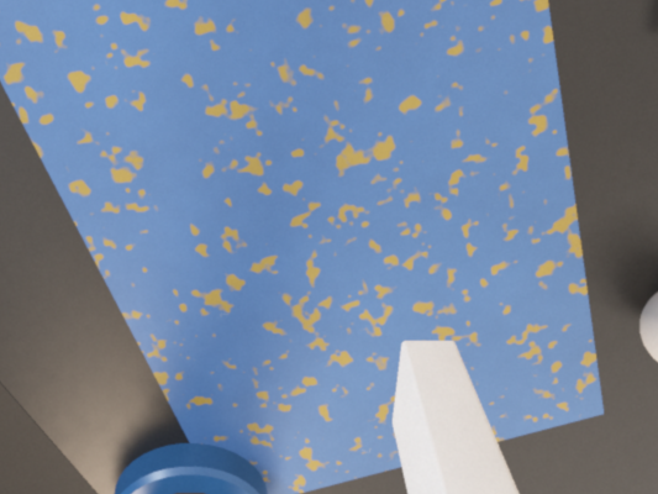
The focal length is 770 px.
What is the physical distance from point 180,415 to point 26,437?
460mm

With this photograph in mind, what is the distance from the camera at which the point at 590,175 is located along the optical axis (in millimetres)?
369

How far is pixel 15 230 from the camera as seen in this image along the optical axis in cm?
34.6

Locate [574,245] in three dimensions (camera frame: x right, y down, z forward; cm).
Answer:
(11.8, -0.1, 38.8)

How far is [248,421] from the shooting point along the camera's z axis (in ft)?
1.39

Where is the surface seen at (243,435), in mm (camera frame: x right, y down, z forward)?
(-47, 105, 428)

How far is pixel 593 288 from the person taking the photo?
0.40 metres

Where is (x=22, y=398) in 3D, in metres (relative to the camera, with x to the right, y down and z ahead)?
(-0.162, 0.080, 0.397)

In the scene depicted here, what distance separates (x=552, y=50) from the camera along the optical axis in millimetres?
335

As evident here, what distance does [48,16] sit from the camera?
29.9 cm

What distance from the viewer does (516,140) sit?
355 millimetres

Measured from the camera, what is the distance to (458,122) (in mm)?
347

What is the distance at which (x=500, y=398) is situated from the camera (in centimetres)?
43.5
